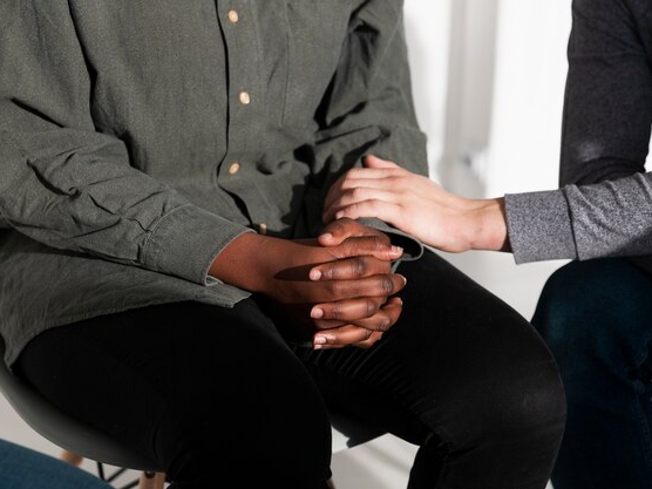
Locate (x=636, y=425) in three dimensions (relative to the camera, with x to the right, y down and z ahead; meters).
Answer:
(0.38, 0.22, 1.24)

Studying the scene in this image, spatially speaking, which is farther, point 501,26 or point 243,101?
point 501,26

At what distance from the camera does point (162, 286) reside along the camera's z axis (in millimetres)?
1113

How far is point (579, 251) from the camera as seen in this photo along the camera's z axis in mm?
1241

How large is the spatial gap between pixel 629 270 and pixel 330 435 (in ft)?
1.58

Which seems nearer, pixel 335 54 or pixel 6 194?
pixel 6 194

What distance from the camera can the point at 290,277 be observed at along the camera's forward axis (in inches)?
43.5

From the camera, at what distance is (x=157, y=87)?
1207 millimetres

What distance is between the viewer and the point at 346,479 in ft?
5.95

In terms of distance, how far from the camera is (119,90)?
3.89ft

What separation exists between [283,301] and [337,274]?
0.08m

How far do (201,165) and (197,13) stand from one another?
190mm

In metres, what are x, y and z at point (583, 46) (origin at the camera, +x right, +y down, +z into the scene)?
(0.35, -0.27, 1.36)

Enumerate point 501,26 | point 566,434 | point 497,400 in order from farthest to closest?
1. point 501,26
2. point 566,434
3. point 497,400

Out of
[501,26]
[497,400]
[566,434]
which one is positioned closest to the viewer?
[497,400]

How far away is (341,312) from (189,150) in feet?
1.04

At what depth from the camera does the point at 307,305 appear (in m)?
1.12

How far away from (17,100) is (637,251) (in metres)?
0.76

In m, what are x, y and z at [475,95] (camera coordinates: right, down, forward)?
(0.39, -0.39, 2.61)

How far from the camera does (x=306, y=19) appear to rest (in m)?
1.32

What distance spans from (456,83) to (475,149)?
181mm

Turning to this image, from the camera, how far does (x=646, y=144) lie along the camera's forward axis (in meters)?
1.38

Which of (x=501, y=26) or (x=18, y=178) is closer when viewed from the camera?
(x=18, y=178)
